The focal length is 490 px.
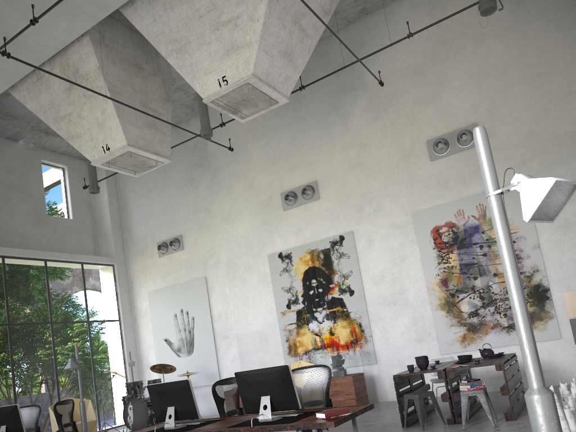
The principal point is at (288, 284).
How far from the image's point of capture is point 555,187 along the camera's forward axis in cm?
1360

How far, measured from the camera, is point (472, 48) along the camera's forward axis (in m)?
9.99

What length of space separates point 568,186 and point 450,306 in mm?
6381

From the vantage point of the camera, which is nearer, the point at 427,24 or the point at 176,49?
the point at 176,49

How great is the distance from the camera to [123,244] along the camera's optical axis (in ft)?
51.8

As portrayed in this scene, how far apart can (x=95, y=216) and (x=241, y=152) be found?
593cm

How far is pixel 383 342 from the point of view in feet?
35.4

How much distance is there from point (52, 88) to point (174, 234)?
547cm

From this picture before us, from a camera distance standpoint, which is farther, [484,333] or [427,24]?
[427,24]

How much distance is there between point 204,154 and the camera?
1421 centimetres

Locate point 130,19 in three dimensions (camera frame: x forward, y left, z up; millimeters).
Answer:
(8907, 2834, 4783)

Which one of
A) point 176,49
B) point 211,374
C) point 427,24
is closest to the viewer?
point 176,49

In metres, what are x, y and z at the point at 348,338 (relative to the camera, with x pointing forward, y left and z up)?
(11.19, -1.37, -1.23)

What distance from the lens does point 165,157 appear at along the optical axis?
10407 millimetres

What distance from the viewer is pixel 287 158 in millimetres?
12212

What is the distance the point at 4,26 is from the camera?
871cm

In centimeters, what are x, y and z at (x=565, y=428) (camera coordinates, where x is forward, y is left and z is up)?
(339, -190, -99)

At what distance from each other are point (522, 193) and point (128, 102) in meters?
9.61

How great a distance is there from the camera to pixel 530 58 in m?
9.43

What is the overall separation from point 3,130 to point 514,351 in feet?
45.7

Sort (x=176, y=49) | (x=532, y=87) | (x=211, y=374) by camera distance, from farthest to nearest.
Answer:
(x=211, y=374)
(x=532, y=87)
(x=176, y=49)

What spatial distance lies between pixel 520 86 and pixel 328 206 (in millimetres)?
4544
